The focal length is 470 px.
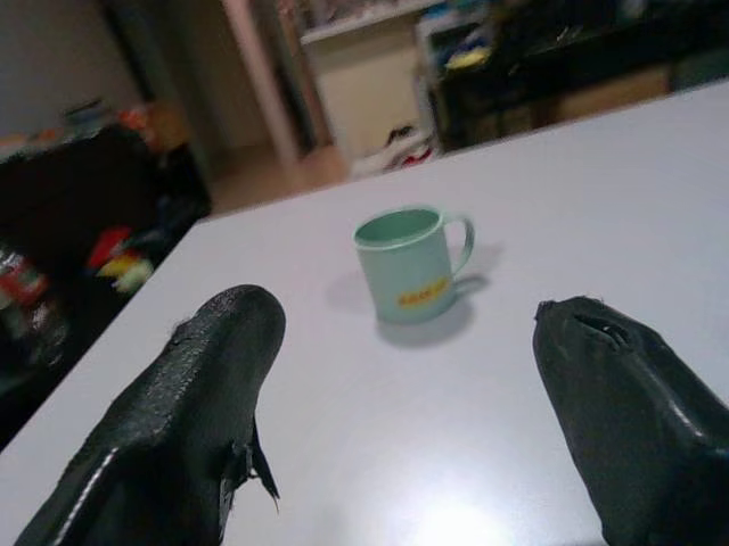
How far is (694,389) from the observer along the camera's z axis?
63mm

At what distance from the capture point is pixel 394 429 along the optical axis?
309 mm

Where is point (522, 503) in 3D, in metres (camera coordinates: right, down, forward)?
(0.083, 0.120, 0.242)

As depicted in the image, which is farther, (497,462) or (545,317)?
(497,462)

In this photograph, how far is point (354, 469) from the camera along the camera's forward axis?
0.289 metres

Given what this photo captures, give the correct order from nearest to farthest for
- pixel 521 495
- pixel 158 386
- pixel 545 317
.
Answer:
1. pixel 158 386
2. pixel 545 317
3. pixel 521 495

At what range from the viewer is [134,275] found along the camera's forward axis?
49.70 inches

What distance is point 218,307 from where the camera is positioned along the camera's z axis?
0.085 m

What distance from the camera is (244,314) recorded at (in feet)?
0.276

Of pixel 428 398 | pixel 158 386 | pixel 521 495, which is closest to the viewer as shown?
pixel 158 386

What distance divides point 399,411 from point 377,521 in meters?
0.079

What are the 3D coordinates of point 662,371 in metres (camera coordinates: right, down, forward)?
(0.043, 0.014, 0.066)

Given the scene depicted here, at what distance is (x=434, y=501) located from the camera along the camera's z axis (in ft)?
0.842

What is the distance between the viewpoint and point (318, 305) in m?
0.463

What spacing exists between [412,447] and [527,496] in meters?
0.074

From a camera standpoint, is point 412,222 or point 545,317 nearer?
point 545,317

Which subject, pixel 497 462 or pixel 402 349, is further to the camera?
pixel 402 349

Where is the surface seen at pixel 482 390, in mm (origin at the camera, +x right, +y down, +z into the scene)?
(80, 79, 317)

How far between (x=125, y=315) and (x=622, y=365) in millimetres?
605

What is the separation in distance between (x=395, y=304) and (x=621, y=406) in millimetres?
315

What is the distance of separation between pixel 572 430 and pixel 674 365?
26mm

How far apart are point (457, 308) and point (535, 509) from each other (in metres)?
0.187

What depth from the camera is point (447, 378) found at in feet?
1.103
